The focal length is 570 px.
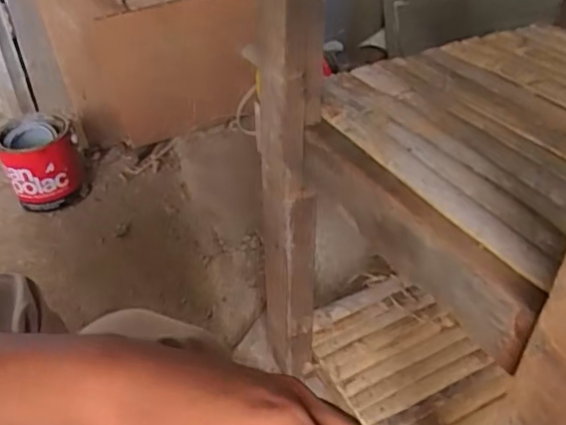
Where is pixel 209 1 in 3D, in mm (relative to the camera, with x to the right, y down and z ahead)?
(-173, -496, 1334)

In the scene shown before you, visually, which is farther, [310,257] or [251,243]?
[251,243]

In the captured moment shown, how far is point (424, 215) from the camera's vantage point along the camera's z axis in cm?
44.2

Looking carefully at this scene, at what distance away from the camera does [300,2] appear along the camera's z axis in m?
0.509

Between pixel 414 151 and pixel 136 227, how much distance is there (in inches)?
30.59

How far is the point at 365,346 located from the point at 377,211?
35.1cm

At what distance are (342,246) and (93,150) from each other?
2.123 feet

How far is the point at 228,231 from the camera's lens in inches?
42.43

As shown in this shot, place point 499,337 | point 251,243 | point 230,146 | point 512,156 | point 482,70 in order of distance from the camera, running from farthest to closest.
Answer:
point 230,146 > point 251,243 > point 482,70 > point 512,156 > point 499,337

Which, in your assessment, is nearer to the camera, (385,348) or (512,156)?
(512,156)

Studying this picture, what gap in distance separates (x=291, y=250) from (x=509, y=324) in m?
0.297

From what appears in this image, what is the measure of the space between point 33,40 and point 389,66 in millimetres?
1053

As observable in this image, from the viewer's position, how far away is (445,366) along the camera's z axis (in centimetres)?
75.1

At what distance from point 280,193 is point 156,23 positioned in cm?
88.2

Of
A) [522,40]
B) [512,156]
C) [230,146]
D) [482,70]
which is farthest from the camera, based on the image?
[230,146]

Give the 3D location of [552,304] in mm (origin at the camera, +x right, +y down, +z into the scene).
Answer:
(153, 53, 330)

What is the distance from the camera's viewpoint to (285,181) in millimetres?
585

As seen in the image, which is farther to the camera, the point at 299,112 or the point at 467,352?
the point at 467,352

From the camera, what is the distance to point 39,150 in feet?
3.632

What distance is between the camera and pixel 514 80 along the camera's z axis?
61.4 cm

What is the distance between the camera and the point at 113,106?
4.791 feet

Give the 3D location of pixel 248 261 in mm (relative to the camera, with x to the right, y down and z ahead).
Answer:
(-62, 88, 1016)

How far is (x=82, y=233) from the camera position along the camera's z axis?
113.3 centimetres
